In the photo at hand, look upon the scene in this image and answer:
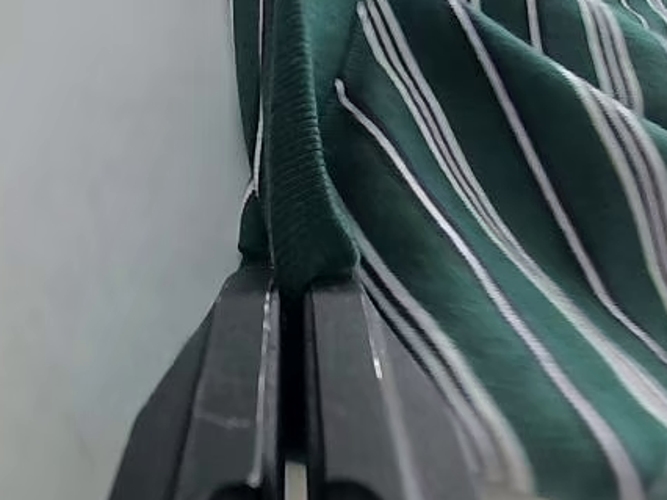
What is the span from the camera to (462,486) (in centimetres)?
5.6

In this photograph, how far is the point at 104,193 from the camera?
0.11 meters

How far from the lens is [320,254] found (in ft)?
0.27

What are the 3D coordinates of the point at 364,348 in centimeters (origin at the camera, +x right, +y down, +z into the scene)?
(0.4, 1.3, 6.5)

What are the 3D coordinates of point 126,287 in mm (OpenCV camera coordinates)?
(-46, 8, 100)

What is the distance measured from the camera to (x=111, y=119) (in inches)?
4.47

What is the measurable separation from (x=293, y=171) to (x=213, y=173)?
0.03 metres

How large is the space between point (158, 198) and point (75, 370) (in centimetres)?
4.3

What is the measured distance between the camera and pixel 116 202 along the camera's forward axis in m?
0.11

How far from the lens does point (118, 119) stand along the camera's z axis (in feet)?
0.37

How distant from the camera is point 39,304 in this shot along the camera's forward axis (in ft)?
0.31

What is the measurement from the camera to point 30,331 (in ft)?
0.30

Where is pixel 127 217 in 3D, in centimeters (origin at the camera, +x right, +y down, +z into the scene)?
(-4.8, -0.8, 10.6)

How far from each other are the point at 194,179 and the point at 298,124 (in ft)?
0.10

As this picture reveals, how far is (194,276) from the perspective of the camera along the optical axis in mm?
105
